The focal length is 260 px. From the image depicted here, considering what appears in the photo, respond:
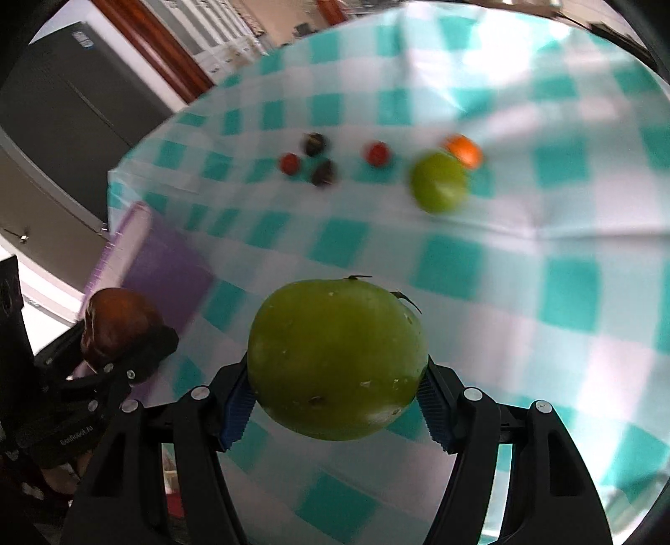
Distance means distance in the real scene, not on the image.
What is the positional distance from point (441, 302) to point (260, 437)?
0.643 feet

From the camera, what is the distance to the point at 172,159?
40.0 centimetres

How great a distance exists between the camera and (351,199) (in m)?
0.283

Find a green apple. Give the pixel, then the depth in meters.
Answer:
(337, 358), 0.062 meters

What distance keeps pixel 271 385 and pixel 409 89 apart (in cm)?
35.9

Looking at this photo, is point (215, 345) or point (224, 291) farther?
point (224, 291)

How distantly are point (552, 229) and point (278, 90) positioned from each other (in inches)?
17.41

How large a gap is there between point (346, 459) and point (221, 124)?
593mm

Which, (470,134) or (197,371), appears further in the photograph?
(197,371)

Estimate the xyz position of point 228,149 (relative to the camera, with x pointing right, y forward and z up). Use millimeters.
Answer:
(-214, 435, 255)

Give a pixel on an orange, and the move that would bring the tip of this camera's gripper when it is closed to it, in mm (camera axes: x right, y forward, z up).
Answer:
(463, 150), offset (126, 86, 165)

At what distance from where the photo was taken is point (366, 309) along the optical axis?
0.070 m

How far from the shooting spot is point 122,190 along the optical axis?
1.184 feet

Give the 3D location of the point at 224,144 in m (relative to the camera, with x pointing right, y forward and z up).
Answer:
(-0.226, 0.434, 0.269)

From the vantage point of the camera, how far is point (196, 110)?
43.1cm

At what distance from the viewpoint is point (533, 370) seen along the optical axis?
0.443 ft

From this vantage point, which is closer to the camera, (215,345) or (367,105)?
(215,345)

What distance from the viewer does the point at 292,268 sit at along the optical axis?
27.1cm

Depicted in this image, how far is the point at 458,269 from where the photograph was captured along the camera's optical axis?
0.644 feet
